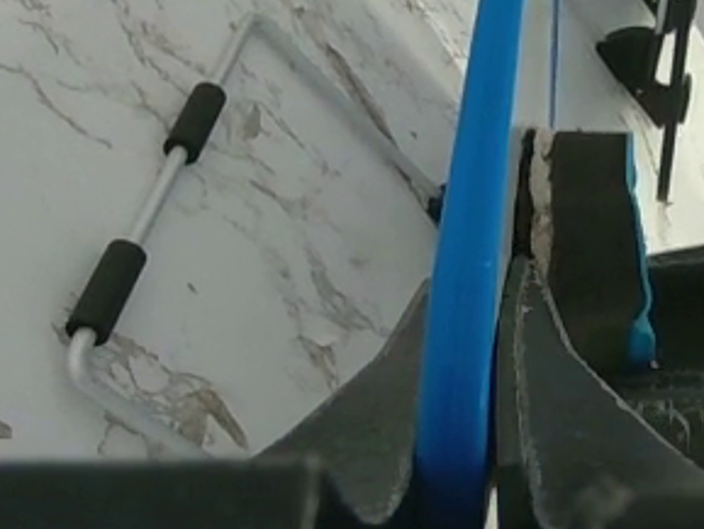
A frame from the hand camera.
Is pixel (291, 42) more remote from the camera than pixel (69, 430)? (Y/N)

Y

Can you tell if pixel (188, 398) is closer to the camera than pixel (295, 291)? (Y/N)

Y

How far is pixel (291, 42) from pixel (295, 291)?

Pixel (291, 42) and pixel (295, 291) sit about 9.6 cm from each other.

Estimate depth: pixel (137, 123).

The z-distance from the camera to pixel (137, 123) is 27.6 cm.

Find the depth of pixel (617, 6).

In camera coordinates, pixel (617, 6) has a depth of 63.2 cm.

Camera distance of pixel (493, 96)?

The camera is separated from pixel (493, 96) by 11.5 cm.

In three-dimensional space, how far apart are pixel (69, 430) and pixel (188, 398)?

The vector from pixel (69, 430) to pixel (188, 398) has a length of 3.5 cm.

